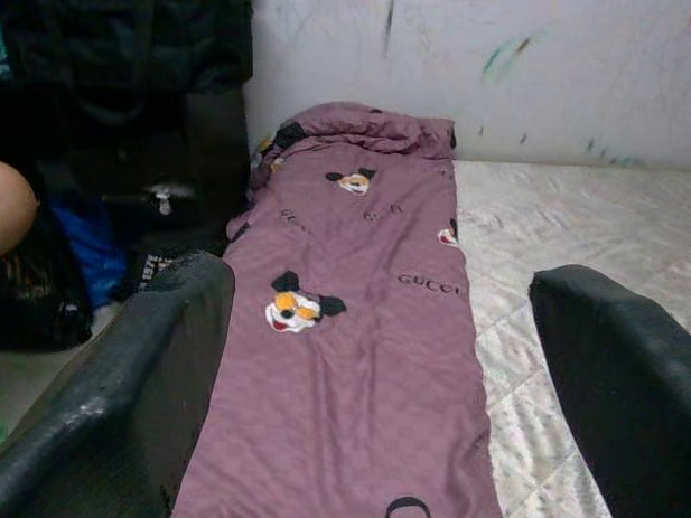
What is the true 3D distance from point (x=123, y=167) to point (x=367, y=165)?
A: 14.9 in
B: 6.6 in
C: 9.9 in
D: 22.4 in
D
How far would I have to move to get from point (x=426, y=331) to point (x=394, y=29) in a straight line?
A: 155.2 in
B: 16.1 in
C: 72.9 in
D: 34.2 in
D
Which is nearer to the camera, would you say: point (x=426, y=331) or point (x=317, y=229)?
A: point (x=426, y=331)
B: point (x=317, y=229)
A
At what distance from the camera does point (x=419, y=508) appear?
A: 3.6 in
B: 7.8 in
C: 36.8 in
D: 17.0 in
D
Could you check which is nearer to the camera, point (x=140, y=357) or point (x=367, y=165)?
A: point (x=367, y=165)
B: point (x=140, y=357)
B
